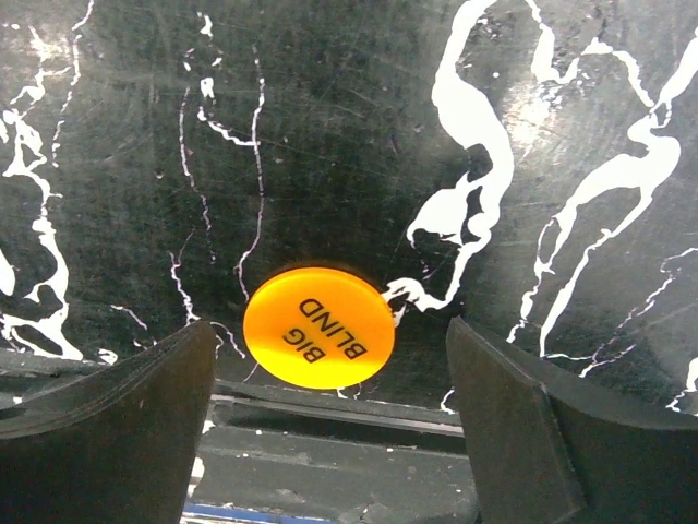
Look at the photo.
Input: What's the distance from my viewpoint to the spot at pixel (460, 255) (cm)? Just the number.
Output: 14
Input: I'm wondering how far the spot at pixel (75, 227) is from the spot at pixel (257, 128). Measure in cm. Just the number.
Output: 7
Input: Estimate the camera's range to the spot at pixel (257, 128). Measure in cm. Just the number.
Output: 12
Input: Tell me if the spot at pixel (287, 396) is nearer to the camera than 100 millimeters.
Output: no
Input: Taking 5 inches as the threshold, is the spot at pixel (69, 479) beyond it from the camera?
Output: no
